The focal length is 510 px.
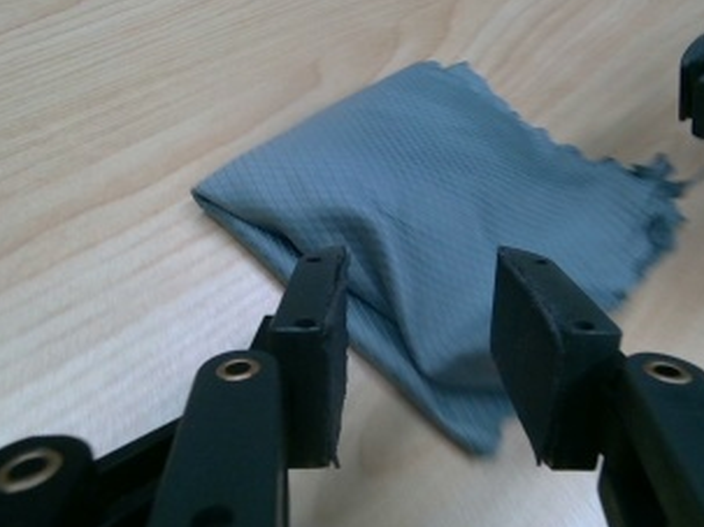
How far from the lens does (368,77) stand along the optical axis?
0.701ft

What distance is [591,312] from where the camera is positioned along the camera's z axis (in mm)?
75

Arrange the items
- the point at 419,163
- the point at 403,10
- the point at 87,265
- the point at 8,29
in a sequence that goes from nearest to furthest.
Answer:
the point at 87,265 → the point at 419,163 → the point at 8,29 → the point at 403,10

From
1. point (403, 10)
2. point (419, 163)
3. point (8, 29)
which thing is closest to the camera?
point (419, 163)

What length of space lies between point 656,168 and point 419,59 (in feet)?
0.366

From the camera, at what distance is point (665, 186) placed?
19.4 centimetres

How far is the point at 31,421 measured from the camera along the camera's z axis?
12.2 centimetres

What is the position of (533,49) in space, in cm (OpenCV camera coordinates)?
(8.9, -10.5, 24.3)

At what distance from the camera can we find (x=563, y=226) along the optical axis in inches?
6.72

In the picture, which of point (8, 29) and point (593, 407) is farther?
point (8, 29)

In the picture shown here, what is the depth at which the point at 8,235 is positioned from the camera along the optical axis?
15.0cm

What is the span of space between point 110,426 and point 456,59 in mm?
202

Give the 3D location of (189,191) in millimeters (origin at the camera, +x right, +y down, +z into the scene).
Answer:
(-53, -24, 168)

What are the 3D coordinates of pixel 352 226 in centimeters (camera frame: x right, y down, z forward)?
(0.0, -1.1, 14.6)

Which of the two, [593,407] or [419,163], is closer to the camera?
[593,407]

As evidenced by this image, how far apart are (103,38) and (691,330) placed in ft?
0.804

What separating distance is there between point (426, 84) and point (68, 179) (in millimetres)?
132

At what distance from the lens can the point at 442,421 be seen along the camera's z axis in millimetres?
131

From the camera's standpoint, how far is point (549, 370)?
0.244 feet

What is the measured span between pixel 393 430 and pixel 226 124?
0.409ft

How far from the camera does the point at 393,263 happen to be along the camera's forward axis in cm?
14.1

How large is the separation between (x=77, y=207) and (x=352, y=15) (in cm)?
15.6

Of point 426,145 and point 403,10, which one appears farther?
point 403,10
